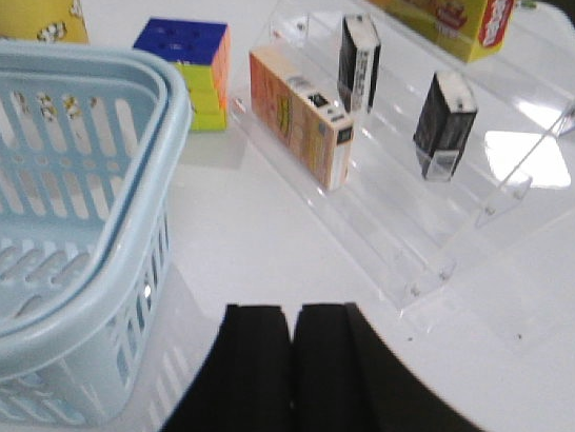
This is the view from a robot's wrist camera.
- The spot at pixel (276, 148) — depth? (in centimeters) Roughly is fine. Tell me briefly.
- From the lens, the spot at pixel (276, 148) is about 56 centimeters away.
- The spot at pixel (72, 426) — depth? (in centimeters) Roughly is fine. Tell me briefly.
- From the lens, the spot at pixel (72, 426) is about 35 centimeters away.
- The spot at pixel (279, 404) — depth? (in centimeters) Roughly is fine. Tell me briefly.
- From the lens, the spot at pixel (279, 404) is about 8 centimeters away.
- The spot at pixel (315, 204) — depth? (in centimeters) Roughly is fine. Tell me briefly.
- From the lens, the spot at pixel (315, 204) is about 51 centimeters away.
- The spot at pixel (377, 77) — depth? (in centimeters) Roughly is fine. Tell me briefly.
- From the lens, the spot at pixel (377, 77) is about 48 centimeters away.
- The spot at pixel (501, 400) — depth? (in centimeters) Roughly is fine. Tell me briefly.
- From the lens, the spot at pixel (501, 400) is about 39 centimeters away.
- Check whether the distance from the camera to the spot at pixel (438, 390) exceeds 20 centimeters. Return a boolean.
- True
